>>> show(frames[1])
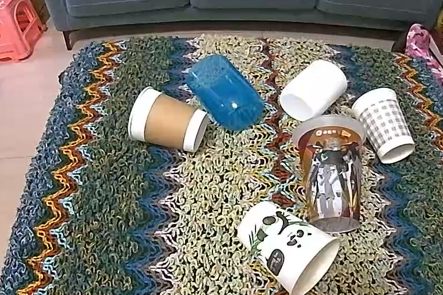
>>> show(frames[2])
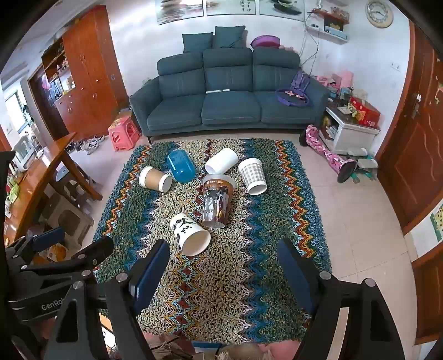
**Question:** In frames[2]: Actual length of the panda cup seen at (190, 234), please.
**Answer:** 4.0 inches

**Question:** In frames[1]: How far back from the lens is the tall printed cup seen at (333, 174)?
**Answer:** 14.1 inches

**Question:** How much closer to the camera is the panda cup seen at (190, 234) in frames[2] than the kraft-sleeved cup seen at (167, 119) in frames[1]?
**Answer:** 3.1 inches

